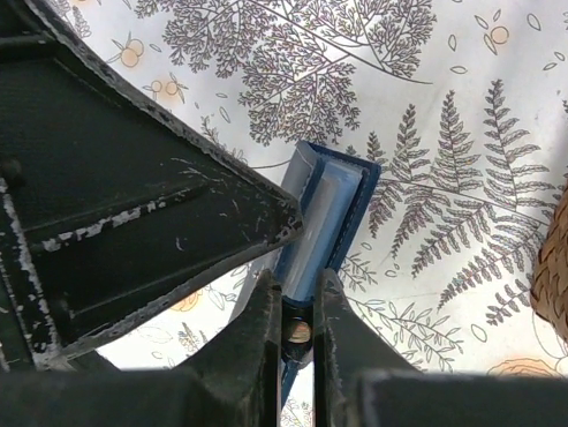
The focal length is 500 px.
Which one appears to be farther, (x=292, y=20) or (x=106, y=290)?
(x=292, y=20)

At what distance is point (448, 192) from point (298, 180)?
0.254ft

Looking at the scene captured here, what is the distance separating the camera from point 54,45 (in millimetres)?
102

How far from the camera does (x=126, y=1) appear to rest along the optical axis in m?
0.26

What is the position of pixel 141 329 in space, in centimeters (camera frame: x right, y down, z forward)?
(-7.7, 6.2, 27.0)

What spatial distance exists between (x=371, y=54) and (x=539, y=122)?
3.09 inches

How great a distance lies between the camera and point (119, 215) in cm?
11.5

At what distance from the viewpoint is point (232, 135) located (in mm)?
249

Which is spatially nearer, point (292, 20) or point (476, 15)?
point (476, 15)

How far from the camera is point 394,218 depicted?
22.6cm

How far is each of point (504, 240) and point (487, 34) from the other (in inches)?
3.50

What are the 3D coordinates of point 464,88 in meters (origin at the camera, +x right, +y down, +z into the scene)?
(0.079, -0.054, 0.215)

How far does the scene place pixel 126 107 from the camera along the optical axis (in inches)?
4.56

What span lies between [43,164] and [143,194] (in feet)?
0.07

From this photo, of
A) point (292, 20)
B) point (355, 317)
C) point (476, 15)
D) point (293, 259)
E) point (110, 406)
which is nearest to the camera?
point (110, 406)

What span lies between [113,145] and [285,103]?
0.13 m

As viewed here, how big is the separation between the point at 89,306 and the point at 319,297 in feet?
0.17

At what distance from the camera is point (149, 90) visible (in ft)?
0.86

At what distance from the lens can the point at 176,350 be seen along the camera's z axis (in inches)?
10.37

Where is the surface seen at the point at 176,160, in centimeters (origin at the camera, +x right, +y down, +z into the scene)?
(-2.7, -1.3, 12.6)

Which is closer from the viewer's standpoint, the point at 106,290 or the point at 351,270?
the point at 106,290

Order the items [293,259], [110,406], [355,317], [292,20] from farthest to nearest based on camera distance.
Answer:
[292,20] > [293,259] > [355,317] > [110,406]

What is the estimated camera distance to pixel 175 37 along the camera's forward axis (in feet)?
0.84
